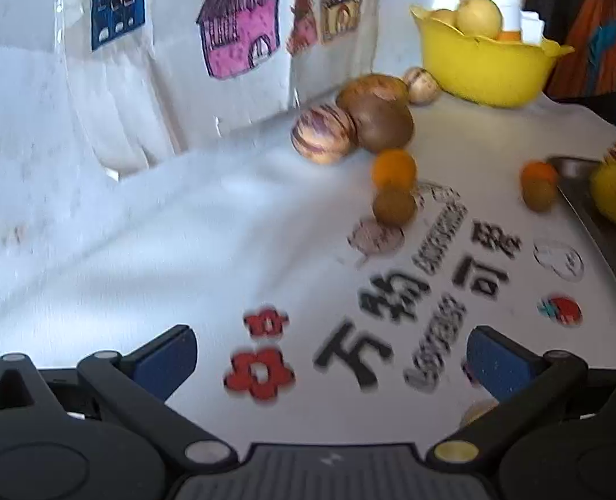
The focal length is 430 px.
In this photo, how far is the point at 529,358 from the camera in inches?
3.86

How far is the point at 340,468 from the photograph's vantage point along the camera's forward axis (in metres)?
0.057

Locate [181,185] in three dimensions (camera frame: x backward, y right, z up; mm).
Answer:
(-285, -89, 44)

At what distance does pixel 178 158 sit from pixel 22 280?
0.433 feet

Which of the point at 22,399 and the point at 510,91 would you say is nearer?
the point at 22,399

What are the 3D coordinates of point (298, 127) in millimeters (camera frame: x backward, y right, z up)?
(-321, -8, 95)

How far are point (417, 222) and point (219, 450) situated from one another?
24.9 centimetres

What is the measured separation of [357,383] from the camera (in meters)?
0.187

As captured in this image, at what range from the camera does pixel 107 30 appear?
0.613 feet

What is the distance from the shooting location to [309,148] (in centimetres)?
32.2

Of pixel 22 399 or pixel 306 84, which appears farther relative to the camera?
pixel 306 84

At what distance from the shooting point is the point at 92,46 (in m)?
0.185

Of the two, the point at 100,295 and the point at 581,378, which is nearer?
the point at 581,378

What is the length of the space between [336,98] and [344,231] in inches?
7.92

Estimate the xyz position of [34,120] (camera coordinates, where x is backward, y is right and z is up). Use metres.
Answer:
(-0.176, -0.141, 0.063)

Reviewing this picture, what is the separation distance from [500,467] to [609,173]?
33.5 cm

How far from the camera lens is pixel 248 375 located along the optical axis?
7.39 inches

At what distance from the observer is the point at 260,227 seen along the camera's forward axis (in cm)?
27.2

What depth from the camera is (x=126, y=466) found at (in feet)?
0.181

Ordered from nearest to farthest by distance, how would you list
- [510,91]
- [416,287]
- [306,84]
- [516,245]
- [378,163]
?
[416,287], [516,245], [378,163], [306,84], [510,91]

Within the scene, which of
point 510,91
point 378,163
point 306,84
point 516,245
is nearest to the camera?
point 516,245

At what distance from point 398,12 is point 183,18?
1.183 feet

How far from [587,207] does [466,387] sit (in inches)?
9.41
